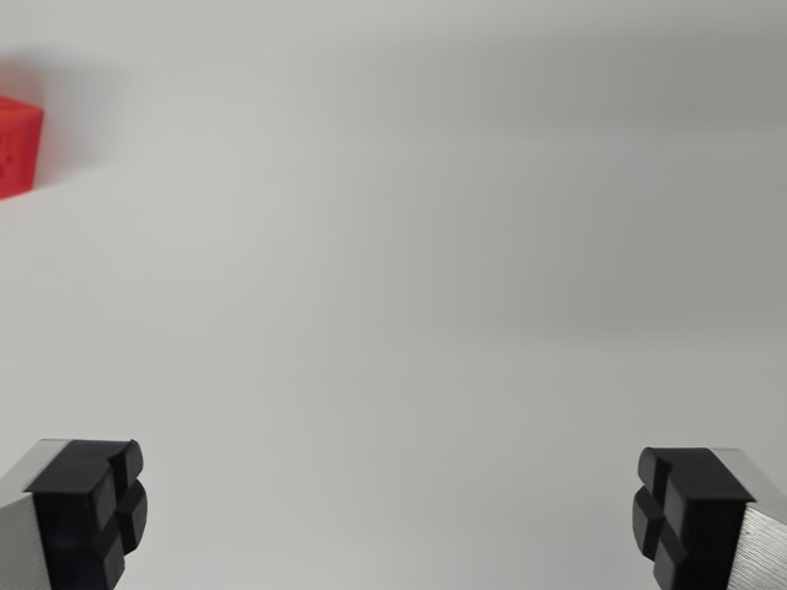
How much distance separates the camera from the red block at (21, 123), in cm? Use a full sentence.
As far as I can tell, the red block at (21, 123) is 36.6cm from the camera.
